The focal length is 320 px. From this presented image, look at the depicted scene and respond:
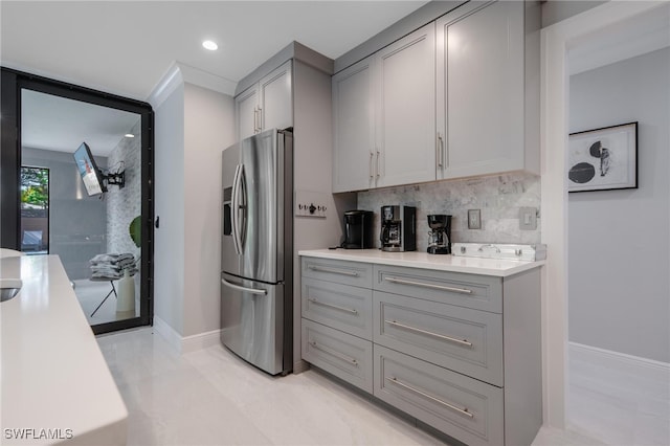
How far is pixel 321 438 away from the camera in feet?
5.47

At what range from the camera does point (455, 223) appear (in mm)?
2209

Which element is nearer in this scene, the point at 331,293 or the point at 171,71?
the point at 331,293

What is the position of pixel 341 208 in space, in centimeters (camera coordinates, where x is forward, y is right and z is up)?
(278, 6, 12)

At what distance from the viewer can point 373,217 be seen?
2699 mm

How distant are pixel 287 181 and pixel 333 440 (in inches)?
65.5

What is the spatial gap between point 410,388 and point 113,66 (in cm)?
341

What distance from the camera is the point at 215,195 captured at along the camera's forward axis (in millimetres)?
3021

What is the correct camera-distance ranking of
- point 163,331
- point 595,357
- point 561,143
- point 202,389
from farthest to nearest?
point 163,331
point 595,357
point 202,389
point 561,143

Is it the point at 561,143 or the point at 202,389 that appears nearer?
the point at 561,143

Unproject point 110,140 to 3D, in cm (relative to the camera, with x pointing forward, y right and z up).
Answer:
(338, -239, 87)

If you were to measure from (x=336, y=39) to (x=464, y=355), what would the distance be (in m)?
2.26

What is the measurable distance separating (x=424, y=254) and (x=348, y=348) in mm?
791

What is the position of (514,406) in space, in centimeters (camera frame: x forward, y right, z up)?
(146, 82, -84)

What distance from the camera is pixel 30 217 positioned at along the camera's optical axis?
2906mm

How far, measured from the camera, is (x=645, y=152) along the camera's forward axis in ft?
7.93

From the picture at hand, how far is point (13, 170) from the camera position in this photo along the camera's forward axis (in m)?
2.76

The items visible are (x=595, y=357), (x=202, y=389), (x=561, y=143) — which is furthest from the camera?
(x=595, y=357)

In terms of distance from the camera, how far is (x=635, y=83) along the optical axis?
8.13 feet

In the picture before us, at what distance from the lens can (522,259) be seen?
1726 mm

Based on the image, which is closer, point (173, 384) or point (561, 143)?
point (561, 143)

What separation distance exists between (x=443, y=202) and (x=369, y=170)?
0.59 metres

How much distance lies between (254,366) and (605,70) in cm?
375
